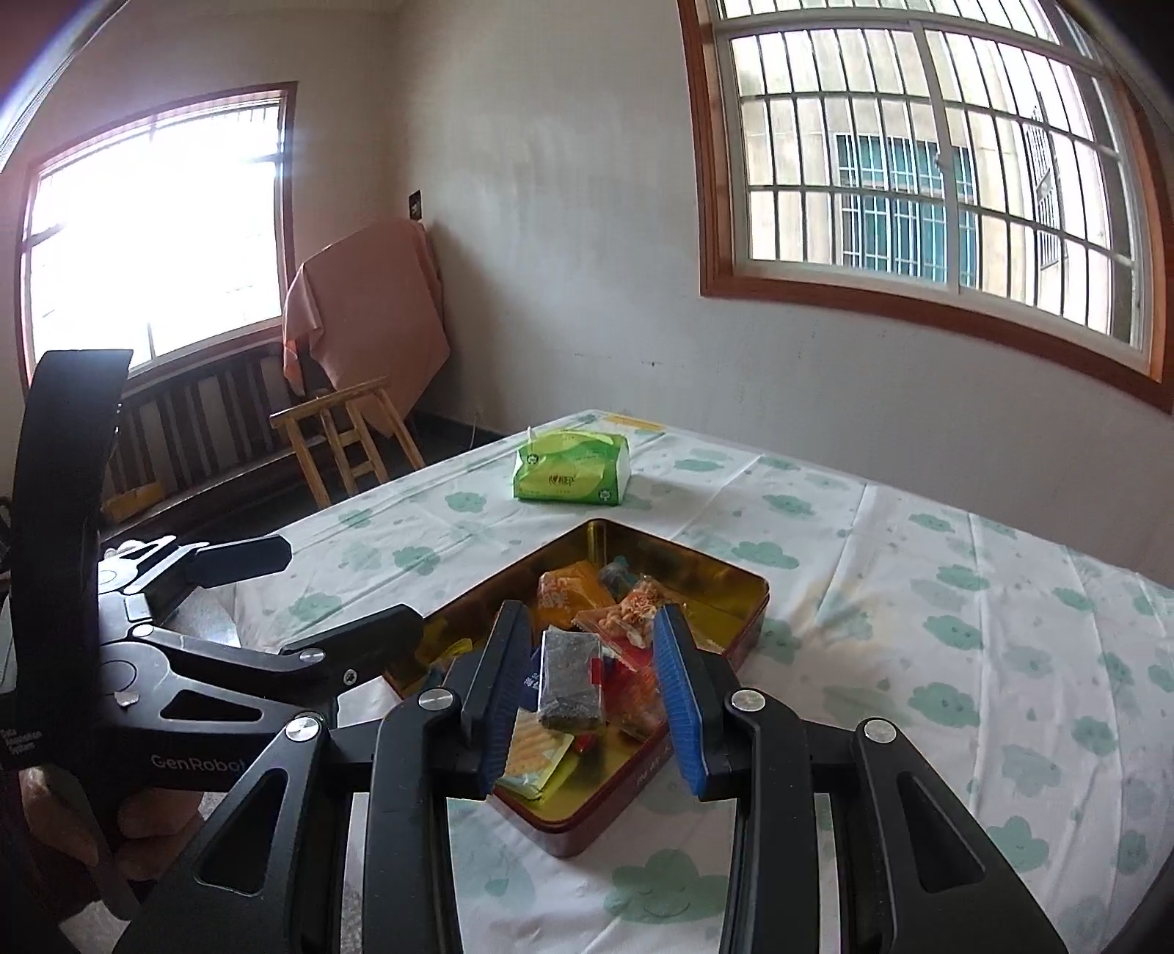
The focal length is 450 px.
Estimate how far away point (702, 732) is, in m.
0.069
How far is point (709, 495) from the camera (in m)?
0.554
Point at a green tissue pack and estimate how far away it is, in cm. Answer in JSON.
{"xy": [560, 465], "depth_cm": 54.4}
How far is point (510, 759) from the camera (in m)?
0.228
